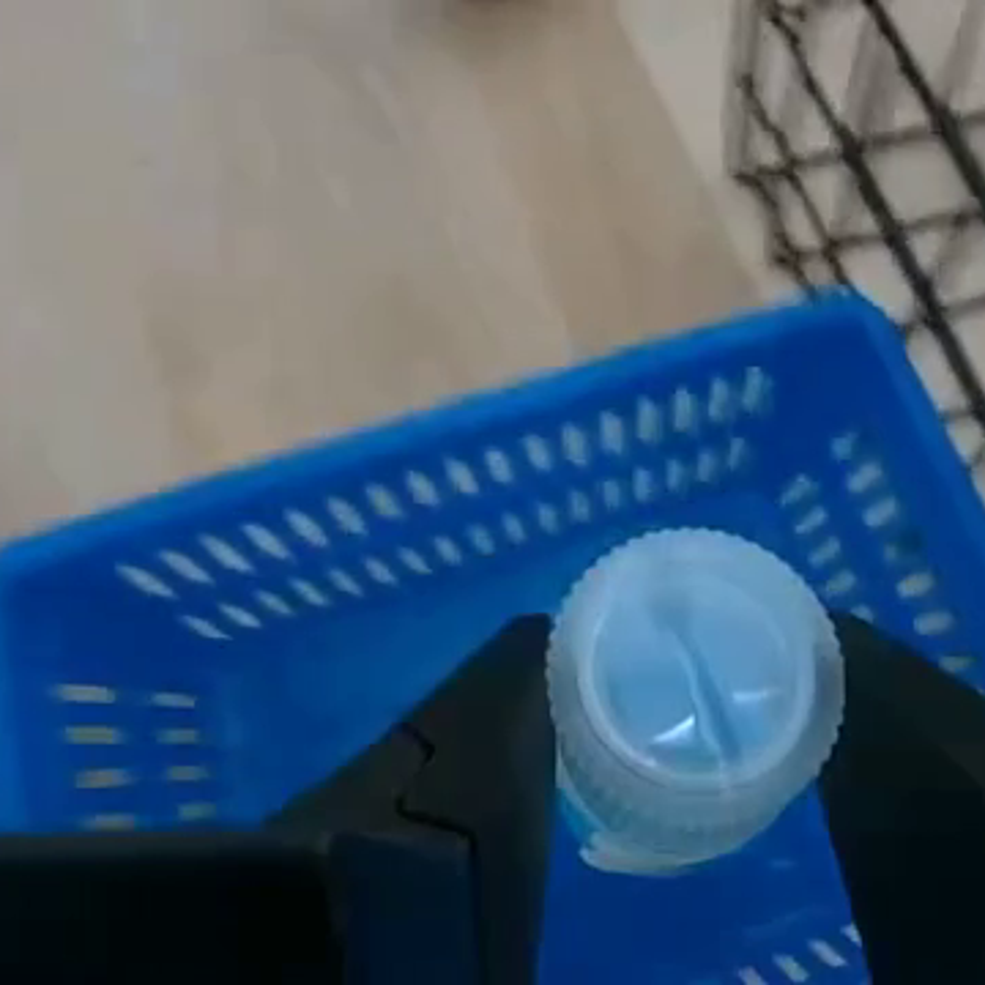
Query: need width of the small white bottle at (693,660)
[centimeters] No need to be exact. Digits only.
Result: 3
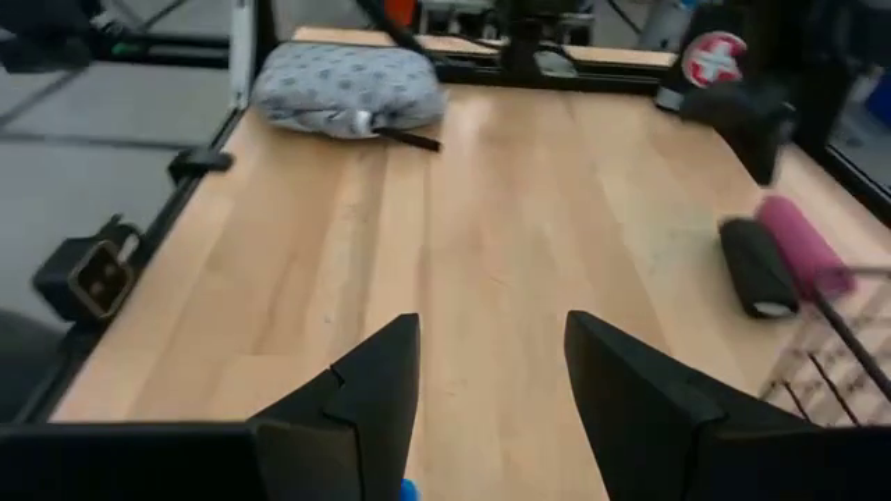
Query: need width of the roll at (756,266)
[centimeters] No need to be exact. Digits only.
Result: 4
